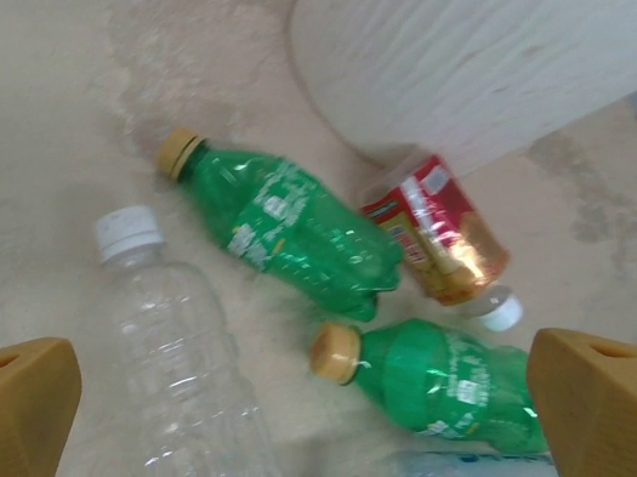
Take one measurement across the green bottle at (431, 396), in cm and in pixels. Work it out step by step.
Physical size ≈ 5.7 cm
Endpoints: (420, 433), (451, 331)
Size in pixels = √((451 − 420)² + (433 − 331)²) = 107 px
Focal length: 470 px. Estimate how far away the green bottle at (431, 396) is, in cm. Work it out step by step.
Distance from the camera = focal length × physical size / size in pixels = 470 × 5.7 / 107 = 25.0 cm
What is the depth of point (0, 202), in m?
0.25
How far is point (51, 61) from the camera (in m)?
0.29
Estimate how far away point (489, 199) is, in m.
0.41
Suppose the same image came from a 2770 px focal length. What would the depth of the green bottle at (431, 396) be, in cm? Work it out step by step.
Distance from the camera = focal length × physical size / size in pixels = 2770 × 5.7 / 107 = 147.6 cm
